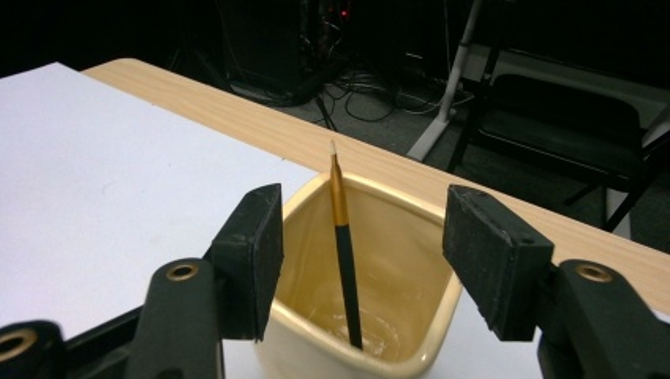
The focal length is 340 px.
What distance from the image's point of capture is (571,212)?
1295 millimetres

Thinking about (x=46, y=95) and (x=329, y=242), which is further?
(x=46, y=95)

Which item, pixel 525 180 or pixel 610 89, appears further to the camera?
pixel 525 180

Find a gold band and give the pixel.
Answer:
(338, 199)

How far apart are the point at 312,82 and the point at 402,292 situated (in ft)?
5.24

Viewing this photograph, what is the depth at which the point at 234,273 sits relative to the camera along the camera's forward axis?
0.230ft

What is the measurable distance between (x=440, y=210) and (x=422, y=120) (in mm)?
1613

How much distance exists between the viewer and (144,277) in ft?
0.82

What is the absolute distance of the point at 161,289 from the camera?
6.1cm

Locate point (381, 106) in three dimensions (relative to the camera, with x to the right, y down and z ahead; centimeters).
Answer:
(24.3, -42.4, 176.8)

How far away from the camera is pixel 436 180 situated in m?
0.38

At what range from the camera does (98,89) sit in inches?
17.53

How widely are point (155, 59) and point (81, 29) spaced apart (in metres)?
0.32

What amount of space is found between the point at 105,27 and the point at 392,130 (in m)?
1.21

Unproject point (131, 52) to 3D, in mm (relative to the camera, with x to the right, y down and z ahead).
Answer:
(-808, -544, 1362)

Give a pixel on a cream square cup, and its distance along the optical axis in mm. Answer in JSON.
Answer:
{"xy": [372, 291], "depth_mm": 223}

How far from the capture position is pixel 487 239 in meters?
0.08

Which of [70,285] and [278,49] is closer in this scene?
[70,285]

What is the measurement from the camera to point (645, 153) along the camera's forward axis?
0.83 meters
